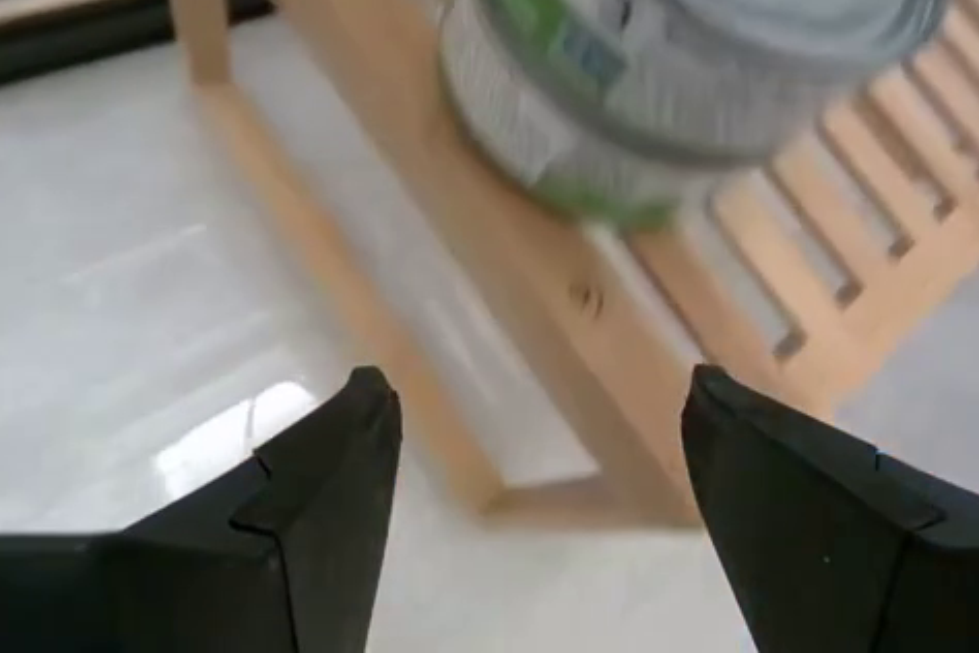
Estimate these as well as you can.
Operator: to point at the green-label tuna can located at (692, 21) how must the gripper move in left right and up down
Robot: About 2.3 cm right and 5.9 cm up.
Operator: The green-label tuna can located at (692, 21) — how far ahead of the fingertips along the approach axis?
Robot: 1.5 cm or so.
